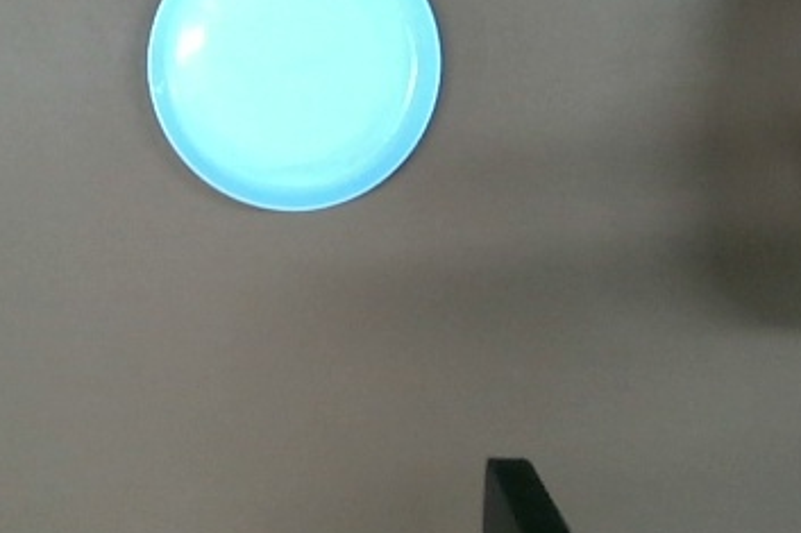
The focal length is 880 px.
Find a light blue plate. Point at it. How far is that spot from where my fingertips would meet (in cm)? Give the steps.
Where the fingertips would meet: pixel (224, 507), depth ≈ 16.4 cm
Light blue plate: pixel (296, 35), depth ≈ 56.7 cm
Ahead = object depth − fingertip depth = 56.7 − 16.4 = 40.3 cm
Right of the fingertips ≈ 2.1 cm
Down from the fingertips ≈ -15.2 cm
Total distance = √(ahead² + right² + down²) = √(40.3² + 2.1² + (-15.2)²) = 43.1 cm
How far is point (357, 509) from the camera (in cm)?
60.8
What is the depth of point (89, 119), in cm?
57.9
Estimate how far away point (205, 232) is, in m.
0.59
